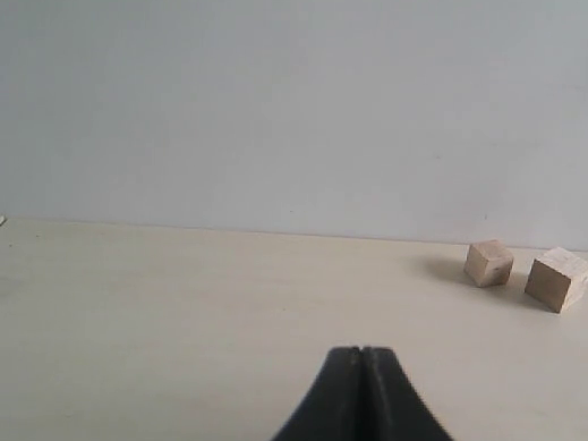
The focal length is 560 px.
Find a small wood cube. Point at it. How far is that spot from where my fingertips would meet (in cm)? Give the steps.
Where the fingertips would meet: at (368, 388), depth ~ 12.0 cm
Small wood cube: at (560, 276), depth ~ 63.1 cm
Ahead = object depth - fingertip depth = 63.1 - 12.0 = 51.1 cm
Right of the fingertips ~ 22.3 cm
Down from the fingertips ~ 0.9 cm
Straight-line distance = sqrt(ahead**2 + right**2 + down**2) = sqrt(51.1**2 + 22.3**2 + 0.9**2) = 55.8 cm
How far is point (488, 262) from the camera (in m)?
0.651
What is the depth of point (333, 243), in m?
0.722
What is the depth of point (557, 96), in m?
0.642
